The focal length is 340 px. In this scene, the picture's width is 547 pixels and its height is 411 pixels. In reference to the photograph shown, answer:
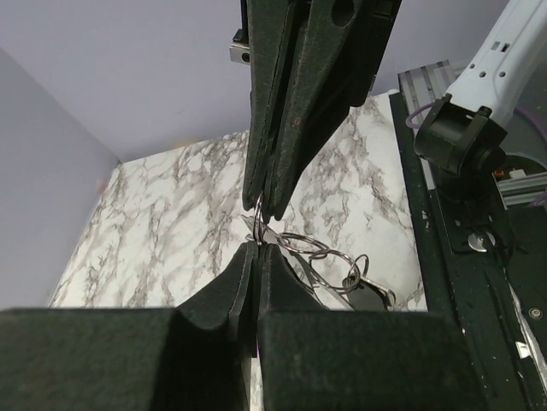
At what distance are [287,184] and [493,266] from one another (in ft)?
1.24

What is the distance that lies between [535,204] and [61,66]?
88.8cm

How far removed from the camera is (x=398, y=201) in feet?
1.66

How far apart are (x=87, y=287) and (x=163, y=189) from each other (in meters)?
0.25

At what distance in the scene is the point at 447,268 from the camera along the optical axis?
1.394 feet

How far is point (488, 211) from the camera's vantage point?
17.12 inches

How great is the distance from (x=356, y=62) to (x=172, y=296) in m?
0.51

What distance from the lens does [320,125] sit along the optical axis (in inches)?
6.33

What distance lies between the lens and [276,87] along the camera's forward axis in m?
0.13

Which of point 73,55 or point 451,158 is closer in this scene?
point 451,158

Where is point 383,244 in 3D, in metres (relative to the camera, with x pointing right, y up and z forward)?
(0.152, -0.049, 0.476)

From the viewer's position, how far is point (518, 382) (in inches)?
13.17

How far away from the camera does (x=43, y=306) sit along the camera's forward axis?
676 millimetres

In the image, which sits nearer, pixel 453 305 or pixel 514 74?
pixel 514 74

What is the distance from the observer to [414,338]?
0.03 metres

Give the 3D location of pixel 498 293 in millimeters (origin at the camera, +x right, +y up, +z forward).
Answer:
(258, -97, 385)

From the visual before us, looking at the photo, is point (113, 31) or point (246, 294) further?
point (113, 31)
